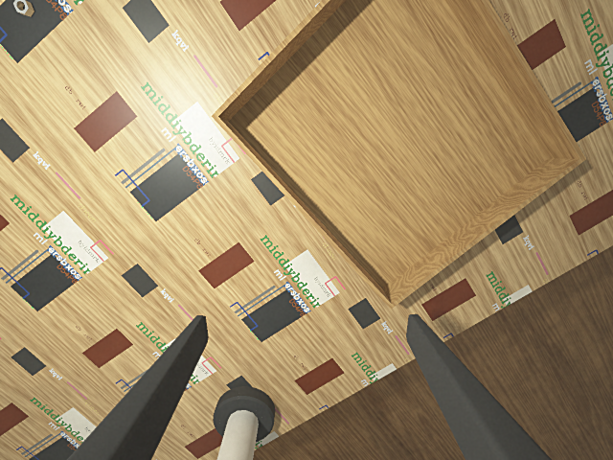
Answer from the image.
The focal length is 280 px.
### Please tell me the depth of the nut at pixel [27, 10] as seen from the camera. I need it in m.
0.285

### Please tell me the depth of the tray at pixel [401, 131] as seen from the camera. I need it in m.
0.324

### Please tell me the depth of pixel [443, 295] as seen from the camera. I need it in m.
0.383

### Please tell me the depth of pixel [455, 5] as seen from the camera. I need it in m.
0.285

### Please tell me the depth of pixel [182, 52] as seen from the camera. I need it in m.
0.303

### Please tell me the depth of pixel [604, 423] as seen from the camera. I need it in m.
1.297

